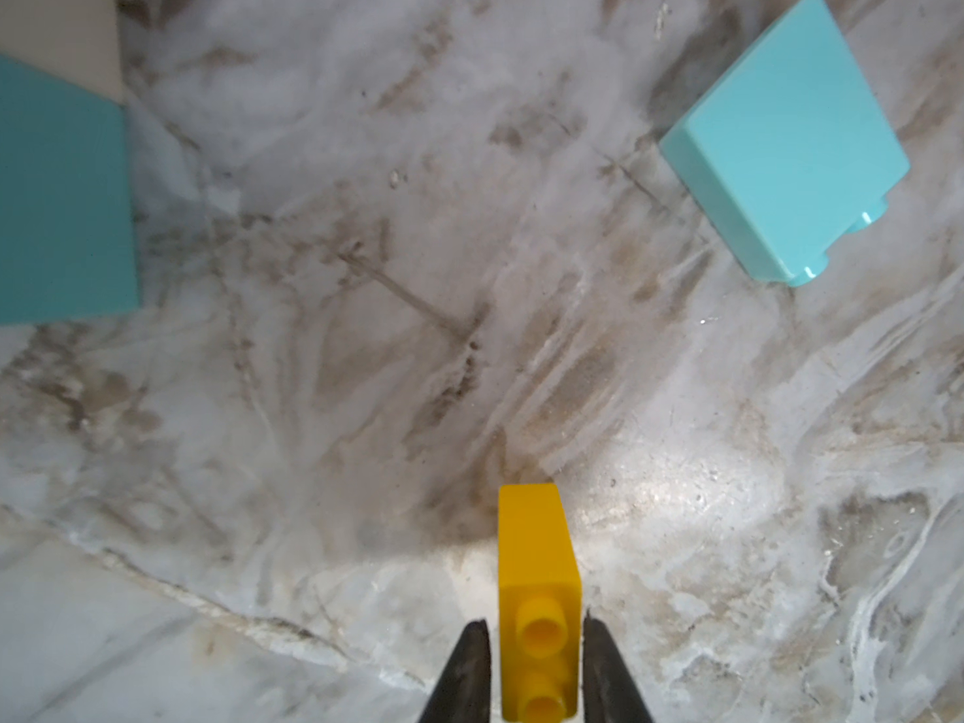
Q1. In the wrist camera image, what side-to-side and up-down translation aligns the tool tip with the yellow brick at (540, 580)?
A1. right by 0.0 in, up by 0.8 in

